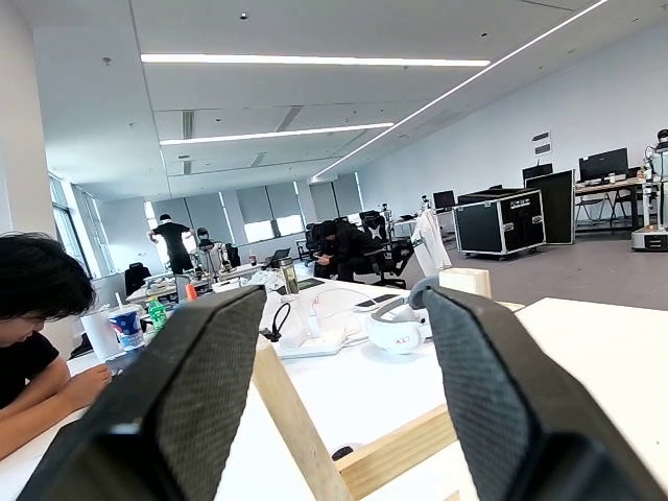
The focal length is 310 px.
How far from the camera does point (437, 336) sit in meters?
0.089

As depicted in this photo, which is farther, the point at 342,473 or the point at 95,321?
the point at 95,321

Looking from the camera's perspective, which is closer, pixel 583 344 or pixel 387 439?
pixel 387 439

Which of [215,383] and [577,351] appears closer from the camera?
[215,383]

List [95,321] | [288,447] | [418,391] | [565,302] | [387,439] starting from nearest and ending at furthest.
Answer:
[288,447] < [387,439] < [418,391] < [565,302] < [95,321]

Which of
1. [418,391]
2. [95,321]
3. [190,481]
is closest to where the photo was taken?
[190,481]

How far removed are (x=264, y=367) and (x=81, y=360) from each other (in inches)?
51.96

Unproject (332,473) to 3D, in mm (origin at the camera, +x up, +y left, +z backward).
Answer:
(-110, 5, -175)

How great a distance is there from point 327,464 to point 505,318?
149mm

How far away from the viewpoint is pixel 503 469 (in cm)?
5.8

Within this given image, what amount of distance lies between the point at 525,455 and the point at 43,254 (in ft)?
3.092

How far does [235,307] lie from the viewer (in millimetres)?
80

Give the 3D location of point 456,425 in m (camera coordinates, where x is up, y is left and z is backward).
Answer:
(-0.039, -0.030, -0.081)

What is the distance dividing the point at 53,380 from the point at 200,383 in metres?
1.045

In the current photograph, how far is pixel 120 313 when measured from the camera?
109.8 cm

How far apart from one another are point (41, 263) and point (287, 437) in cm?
81.5

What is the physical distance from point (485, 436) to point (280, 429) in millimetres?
126

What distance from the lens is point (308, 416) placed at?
0.563ft

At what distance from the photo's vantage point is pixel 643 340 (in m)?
0.494

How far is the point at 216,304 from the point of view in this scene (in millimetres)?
76

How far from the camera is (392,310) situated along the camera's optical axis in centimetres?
77.3

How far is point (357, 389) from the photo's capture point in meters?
0.553

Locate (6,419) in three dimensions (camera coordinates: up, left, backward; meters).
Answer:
(-0.288, 0.663, -0.611)
